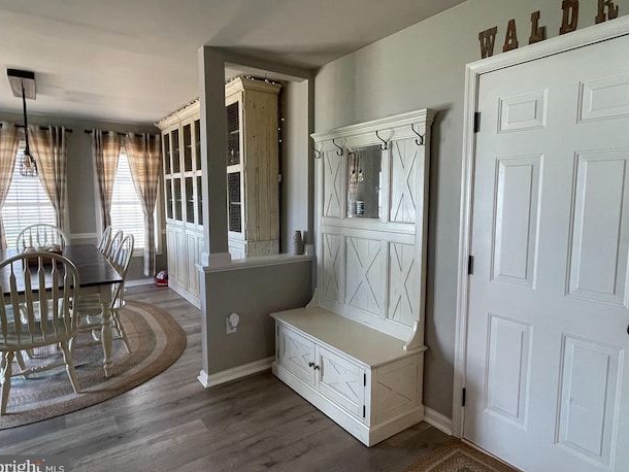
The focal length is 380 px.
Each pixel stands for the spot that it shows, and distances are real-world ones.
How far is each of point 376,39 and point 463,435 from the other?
2.58m

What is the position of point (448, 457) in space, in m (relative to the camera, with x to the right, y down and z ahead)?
(0.73, 1.21, 2.08)

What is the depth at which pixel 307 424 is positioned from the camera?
240 centimetres

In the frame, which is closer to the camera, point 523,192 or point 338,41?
point 523,192

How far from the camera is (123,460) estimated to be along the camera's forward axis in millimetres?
2071

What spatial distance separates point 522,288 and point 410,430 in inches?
43.8

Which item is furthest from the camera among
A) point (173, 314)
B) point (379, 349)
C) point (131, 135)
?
point (131, 135)

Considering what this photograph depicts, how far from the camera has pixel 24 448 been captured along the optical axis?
2166 millimetres

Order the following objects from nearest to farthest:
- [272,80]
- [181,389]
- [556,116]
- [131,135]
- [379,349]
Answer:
[556,116]
[379,349]
[181,389]
[272,80]
[131,135]

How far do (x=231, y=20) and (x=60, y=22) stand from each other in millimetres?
1040

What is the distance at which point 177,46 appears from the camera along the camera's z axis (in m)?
2.68

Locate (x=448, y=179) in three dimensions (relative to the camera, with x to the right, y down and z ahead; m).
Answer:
(0.79, -0.33, 2.23)

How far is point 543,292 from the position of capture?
1.85 m

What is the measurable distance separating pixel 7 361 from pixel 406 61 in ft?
10.6

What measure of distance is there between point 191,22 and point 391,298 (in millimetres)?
2153

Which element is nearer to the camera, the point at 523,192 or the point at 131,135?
the point at 523,192

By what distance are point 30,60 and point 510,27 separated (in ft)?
11.2

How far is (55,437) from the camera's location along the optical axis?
2.27 metres

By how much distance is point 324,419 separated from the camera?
2.44 m

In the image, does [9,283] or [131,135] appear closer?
[9,283]

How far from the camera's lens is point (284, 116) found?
139 inches

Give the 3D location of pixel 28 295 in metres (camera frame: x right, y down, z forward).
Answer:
(-1.82, 0.38, 2.43)

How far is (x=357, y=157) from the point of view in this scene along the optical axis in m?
2.80
